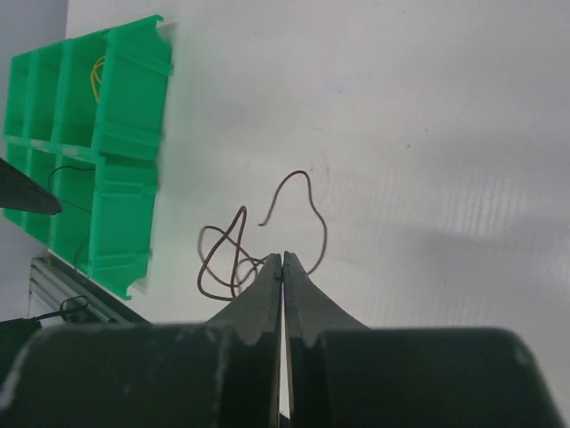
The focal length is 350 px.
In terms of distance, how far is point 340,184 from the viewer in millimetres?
291

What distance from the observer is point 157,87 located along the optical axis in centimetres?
42.6

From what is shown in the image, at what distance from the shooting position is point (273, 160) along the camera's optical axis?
33.4 cm

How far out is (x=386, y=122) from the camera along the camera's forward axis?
0.27 m

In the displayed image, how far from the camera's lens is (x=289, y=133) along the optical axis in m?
0.32

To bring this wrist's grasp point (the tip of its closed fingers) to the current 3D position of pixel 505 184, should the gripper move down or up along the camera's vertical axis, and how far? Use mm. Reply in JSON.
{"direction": "up", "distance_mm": 39}

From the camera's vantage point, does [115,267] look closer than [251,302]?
No

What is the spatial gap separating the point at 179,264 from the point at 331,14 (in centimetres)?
31.5

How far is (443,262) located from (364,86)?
14.8cm

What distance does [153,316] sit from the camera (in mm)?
461

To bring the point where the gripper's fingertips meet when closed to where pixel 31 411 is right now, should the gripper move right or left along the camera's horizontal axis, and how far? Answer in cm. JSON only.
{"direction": "left", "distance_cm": 2.0}

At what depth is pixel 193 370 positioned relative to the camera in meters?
0.03

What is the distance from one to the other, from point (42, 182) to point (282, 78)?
44.3 cm

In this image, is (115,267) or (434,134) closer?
(434,134)

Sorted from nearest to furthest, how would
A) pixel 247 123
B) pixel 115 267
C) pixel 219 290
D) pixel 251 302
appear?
pixel 251 302 → pixel 247 123 → pixel 219 290 → pixel 115 267

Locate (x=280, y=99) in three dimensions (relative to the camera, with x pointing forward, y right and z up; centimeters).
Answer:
(32.9, -0.5, 11.3)

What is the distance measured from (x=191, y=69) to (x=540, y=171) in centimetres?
36.7

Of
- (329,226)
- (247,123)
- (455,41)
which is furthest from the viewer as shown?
(247,123)

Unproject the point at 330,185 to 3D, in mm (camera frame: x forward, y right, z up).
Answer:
(296, 38, 29)

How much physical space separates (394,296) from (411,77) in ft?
0.54

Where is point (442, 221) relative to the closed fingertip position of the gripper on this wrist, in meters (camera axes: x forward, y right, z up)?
(0.092, 0.110, 0.015)

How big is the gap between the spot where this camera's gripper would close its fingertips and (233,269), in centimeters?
22.7

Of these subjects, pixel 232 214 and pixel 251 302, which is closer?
pixel 251 302

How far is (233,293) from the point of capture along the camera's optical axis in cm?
36.8

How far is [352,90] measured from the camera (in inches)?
11.18

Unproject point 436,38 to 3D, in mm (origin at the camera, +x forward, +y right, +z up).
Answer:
(244, 107, 127)

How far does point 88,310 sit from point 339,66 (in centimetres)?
53.6
